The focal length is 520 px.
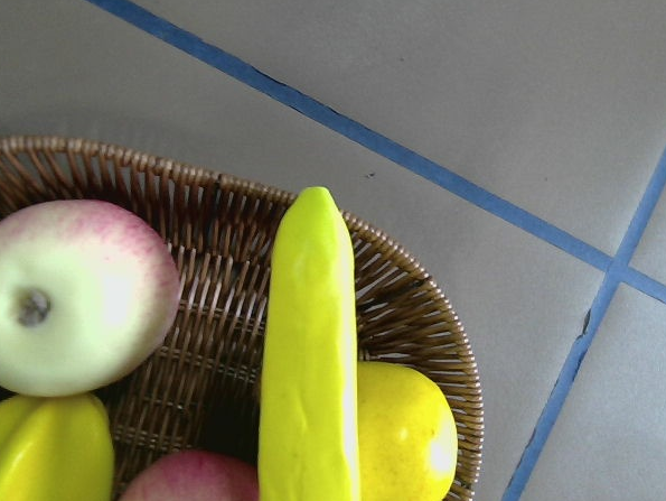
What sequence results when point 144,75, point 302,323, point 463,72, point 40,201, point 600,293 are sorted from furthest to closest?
point 600,293
point 463,72
point 144,75
point 40,201
point 302,323

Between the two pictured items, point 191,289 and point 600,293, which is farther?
point 600,293

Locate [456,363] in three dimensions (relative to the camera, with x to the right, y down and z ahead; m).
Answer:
(0.060, 0.055, 0.253)

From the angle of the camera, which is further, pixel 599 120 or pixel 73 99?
pixel 599 120

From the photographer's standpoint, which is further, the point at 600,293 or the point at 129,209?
the point at 600,293

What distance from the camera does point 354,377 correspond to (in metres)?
0.186

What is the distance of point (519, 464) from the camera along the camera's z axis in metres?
0.305

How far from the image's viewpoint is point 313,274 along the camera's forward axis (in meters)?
0.187

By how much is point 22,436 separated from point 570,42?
33.5 cm

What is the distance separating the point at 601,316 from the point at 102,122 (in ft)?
0.979

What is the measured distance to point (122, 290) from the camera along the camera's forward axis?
0.634 feet

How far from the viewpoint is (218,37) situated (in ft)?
0.871

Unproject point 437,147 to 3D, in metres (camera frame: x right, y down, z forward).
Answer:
(0.058, -0.057, 0.287)

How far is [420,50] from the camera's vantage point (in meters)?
0.283

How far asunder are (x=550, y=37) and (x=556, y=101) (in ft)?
0.120

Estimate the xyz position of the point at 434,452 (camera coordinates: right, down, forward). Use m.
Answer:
(0.042, 0.083, 0.215)

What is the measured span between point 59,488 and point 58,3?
0.733 ft

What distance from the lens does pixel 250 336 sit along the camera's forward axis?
0.267 meters

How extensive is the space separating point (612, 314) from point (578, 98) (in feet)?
0.423

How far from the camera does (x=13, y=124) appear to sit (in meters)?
0.251

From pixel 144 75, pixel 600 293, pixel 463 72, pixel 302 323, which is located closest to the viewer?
pixel 302 323

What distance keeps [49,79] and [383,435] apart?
0.230 metres

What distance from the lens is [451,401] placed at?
25.6 centimetres
